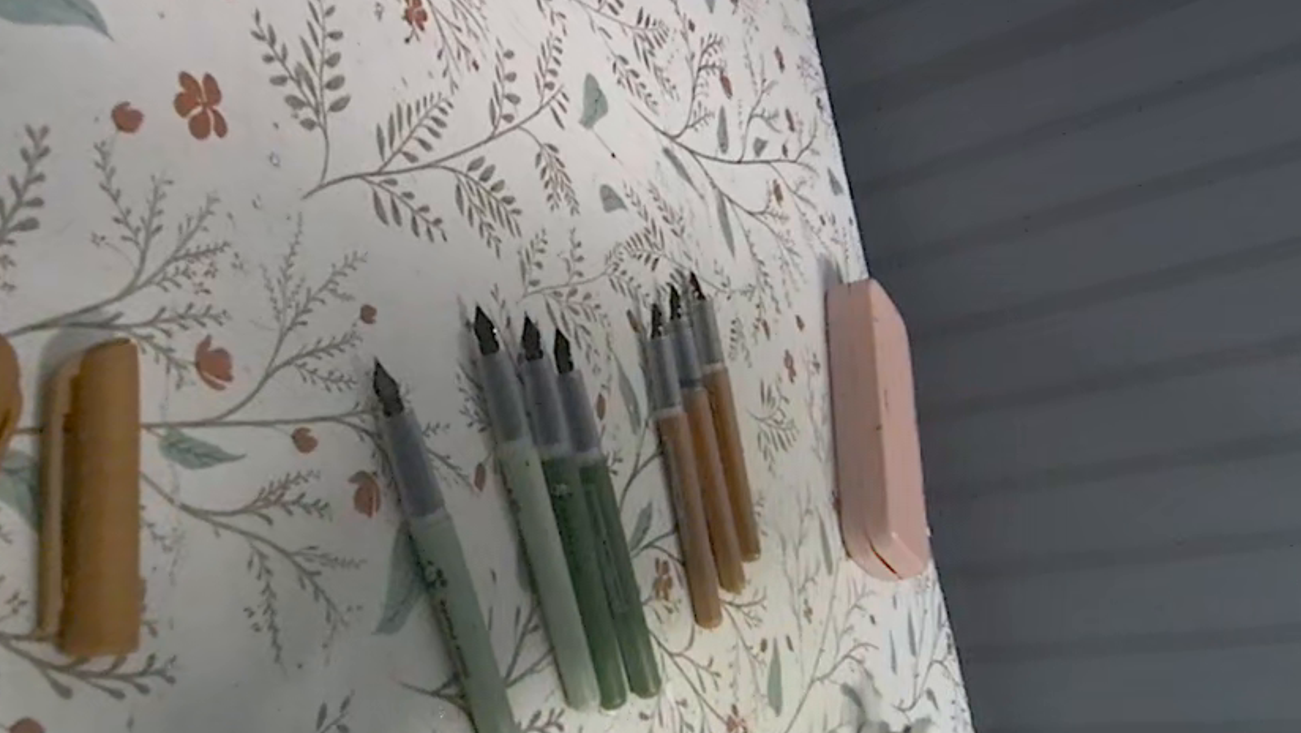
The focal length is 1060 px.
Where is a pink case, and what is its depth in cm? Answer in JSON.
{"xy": [880, 481], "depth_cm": 58.5}
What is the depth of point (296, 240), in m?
0.274
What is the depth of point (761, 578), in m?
0.483
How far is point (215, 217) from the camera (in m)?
0.253
